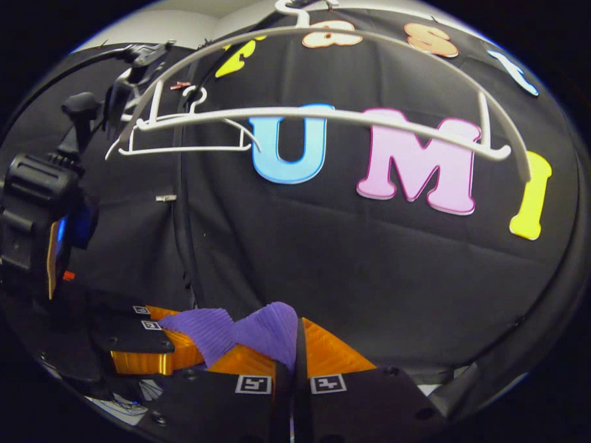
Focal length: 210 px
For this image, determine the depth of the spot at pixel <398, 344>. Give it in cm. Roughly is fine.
54

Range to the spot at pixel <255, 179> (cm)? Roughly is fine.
70

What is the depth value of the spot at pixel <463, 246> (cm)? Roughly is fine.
42

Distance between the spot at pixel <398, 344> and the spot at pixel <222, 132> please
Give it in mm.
1139

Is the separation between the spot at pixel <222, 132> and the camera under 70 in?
Yes

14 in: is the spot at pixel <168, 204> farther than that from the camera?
Yes

